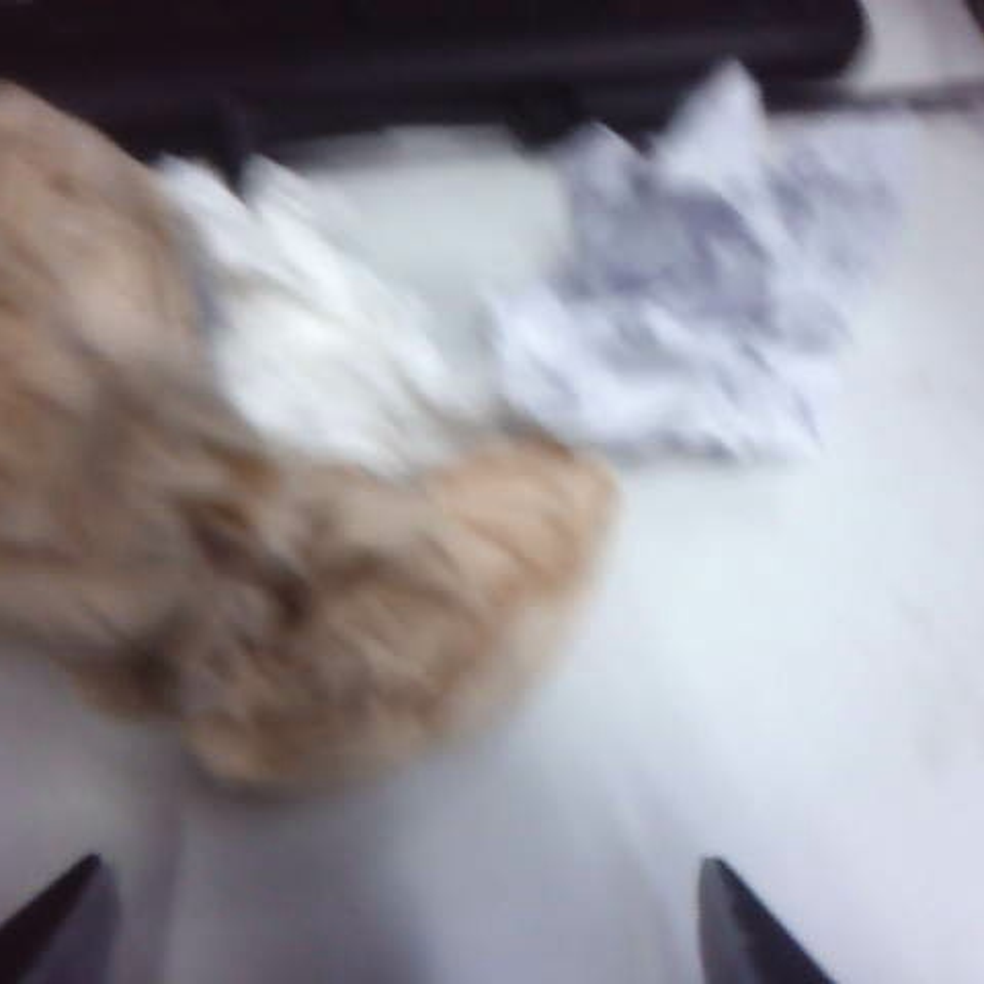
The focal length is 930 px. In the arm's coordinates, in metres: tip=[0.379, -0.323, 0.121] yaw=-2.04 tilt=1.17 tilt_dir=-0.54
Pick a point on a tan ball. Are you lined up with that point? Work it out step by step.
Tan ball: at (189, 513)
Spot straight below the gripper: (374, 946)
Offset right in the picture ≈ -0.027 m
Offset up in the picture ≈ 0.031 m
Picture right, in the arm's axes = (cos(yaw), sin(yaw)) = (cos(-2.04), sin(-2.04)) = (-0.452, -0.892)
Picture up, in the arm's axes = (-sin(yaw), cos(yaw)) = (0.892, -0.452)
Move = offset right × picture right + offset up × picture up = -0.027 × (-0.452, -0.892) + 0.031 × (0.892, -0.452) = (0.040, 0.010) m
Target = tip + move = (0.379, -0.323) + (0.040, 0.010) = (0.419, -0.313) m
Length of the move = √(0.040² + 0.010²) = 0.041 m
Lined up (within 0.02 m)? 0.041 ≥ 0.02, so no
